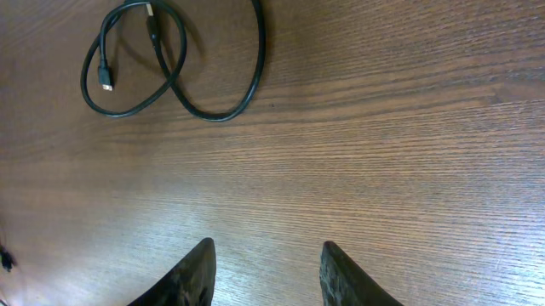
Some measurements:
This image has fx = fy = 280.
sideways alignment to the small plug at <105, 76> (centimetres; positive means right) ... -19.1
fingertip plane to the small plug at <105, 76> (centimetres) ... 24.9
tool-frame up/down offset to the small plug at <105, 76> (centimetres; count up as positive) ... 2.1
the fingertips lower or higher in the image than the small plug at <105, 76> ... lower
